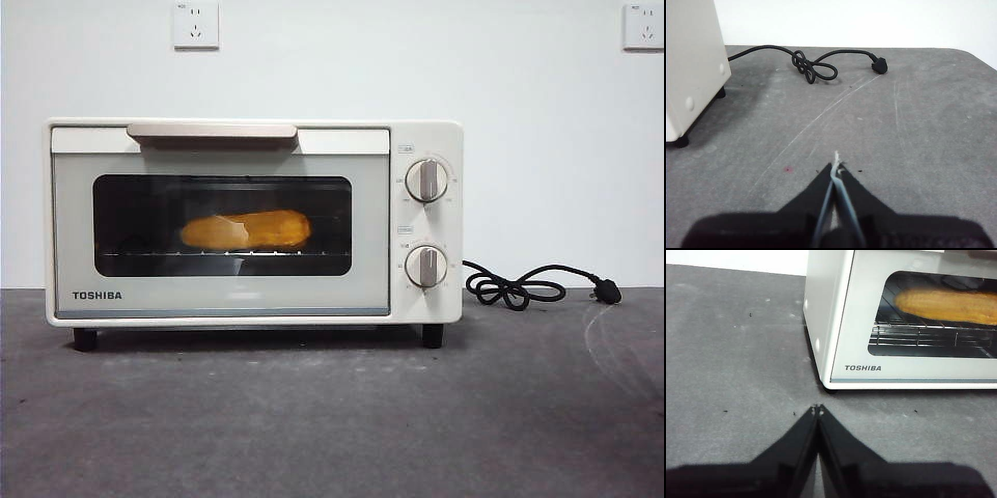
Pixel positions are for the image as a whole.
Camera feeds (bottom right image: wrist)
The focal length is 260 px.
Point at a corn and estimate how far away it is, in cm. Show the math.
Position in the image: (948, 305)
Edges: (944, 320), (947, 290)
Span in the image = √((947 - 944)² + (320 - 290)²) = 30 px
Physical span ≈ 3.0 cm
Depth = focal length × physical span / span in the image = 260 × 3.0 / 30 = 26.0 cm
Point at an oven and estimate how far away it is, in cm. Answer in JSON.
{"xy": [842, 296], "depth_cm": 22.8}
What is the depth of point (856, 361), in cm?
27.4
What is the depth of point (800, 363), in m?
0.362
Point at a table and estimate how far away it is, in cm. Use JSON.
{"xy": [715, 354], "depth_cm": 35.9}
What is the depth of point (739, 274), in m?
0.652
